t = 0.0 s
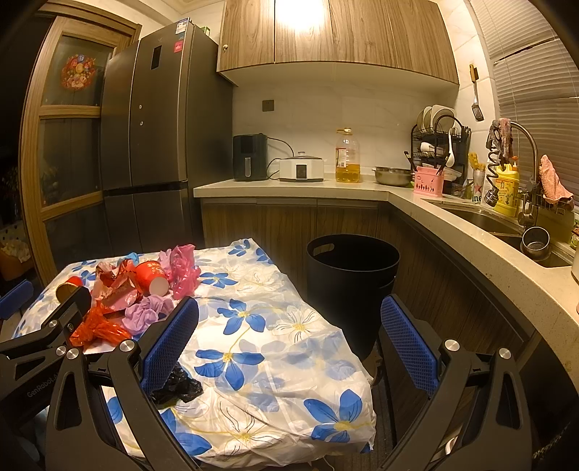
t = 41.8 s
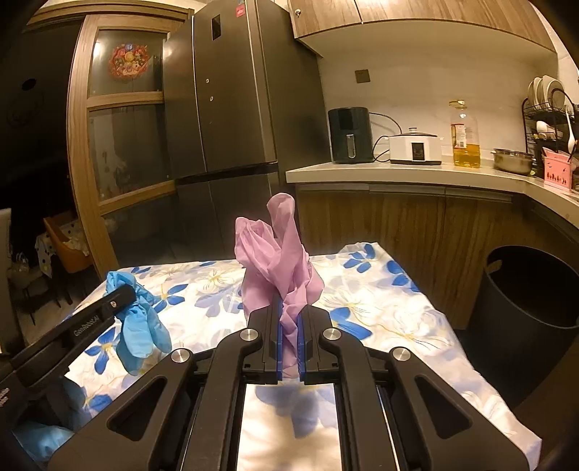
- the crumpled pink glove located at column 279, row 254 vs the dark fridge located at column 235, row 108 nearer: The crumpled pink glove
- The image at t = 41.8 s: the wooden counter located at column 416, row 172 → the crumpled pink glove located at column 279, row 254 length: 0.742 meters
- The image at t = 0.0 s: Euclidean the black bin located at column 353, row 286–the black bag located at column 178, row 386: 0.352 meters
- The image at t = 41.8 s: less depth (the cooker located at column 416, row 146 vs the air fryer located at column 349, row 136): The cooker
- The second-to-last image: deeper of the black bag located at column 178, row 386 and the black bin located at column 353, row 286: The black bin
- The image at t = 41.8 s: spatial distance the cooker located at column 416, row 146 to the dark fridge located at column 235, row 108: 0.792 meters
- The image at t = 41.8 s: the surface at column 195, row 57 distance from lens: 0.775 meters
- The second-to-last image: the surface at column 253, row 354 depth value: 0.309 meters
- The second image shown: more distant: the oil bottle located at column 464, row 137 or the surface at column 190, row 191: The surface at column 190, row 191
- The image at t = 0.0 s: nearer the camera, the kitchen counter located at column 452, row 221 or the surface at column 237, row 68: The kitchen counter located at column 452, row 221
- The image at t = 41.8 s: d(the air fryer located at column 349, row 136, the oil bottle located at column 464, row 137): 0.598 meters
